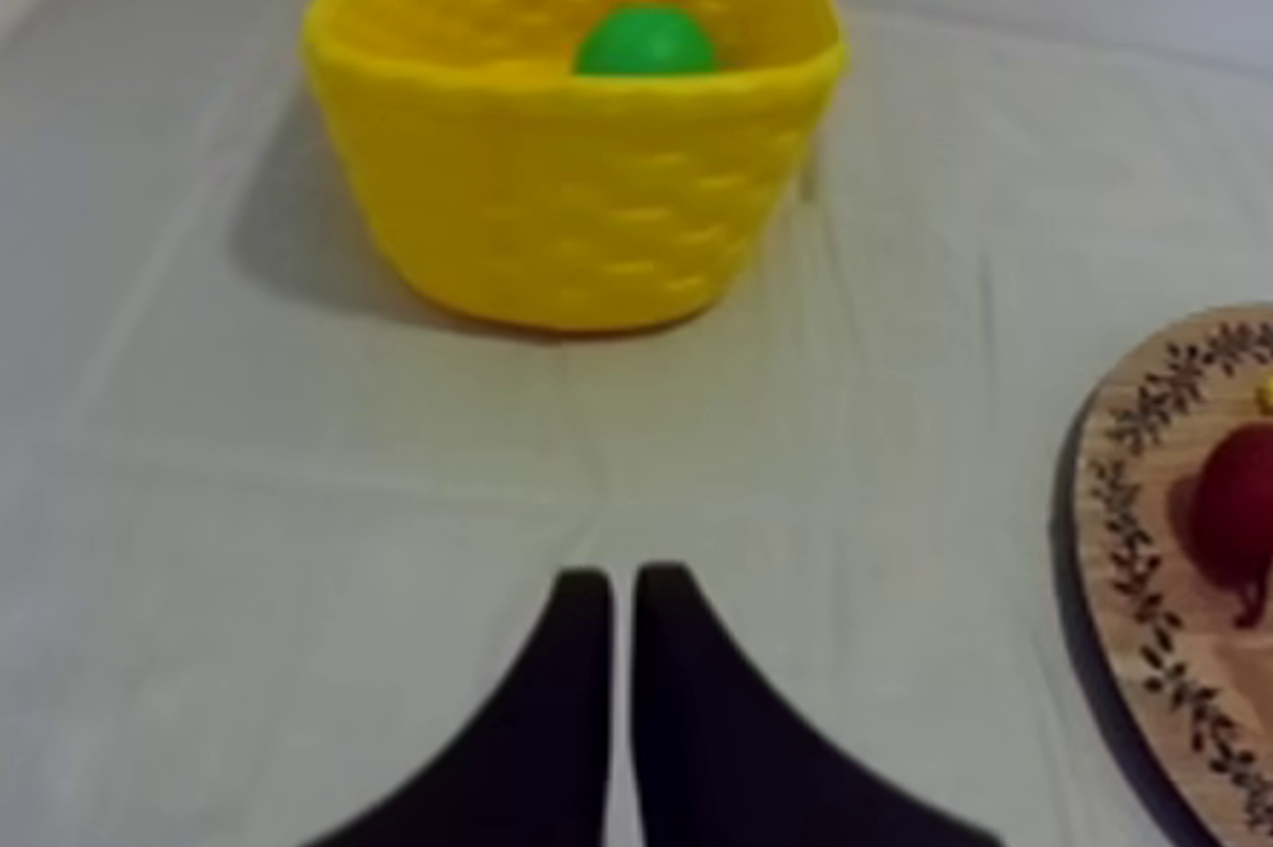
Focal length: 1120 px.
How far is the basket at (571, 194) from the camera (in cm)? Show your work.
Actual size ≈ 17.4 cm
Edges: (318, 96), (828, 96)
Apparent size = 828 − 318 = 510 px
Distance = focal length × actual size ÷ apparent size = 1120 × 17.4 ÷ 510 = 38.2 cm
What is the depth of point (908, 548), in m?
0.365
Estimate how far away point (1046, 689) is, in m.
0.322
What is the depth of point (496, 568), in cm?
35.4
